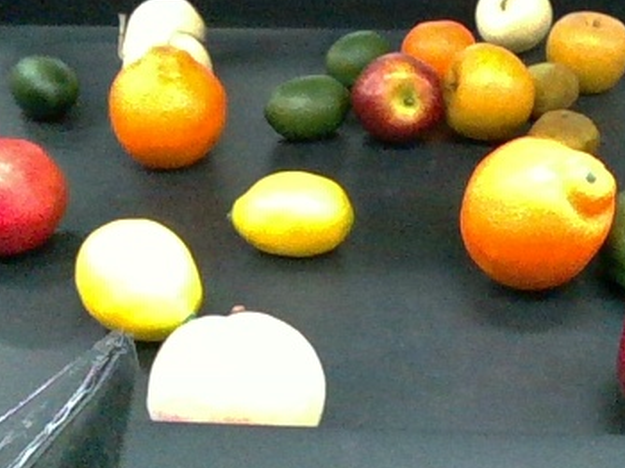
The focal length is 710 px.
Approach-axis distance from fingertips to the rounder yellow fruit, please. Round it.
26 centimetres
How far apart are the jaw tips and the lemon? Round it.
39 centimetres
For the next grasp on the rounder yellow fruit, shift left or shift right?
Left
